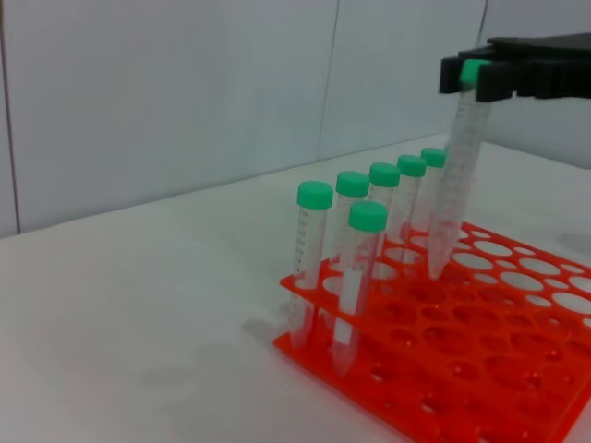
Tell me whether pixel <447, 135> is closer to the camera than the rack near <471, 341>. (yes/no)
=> no
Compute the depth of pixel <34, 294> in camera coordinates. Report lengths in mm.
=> 401 mm
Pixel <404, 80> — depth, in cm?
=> 82.6 cm
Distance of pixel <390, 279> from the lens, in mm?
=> 381 mm
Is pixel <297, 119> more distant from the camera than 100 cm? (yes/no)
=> no
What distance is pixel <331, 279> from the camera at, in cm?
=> 37.0 cm
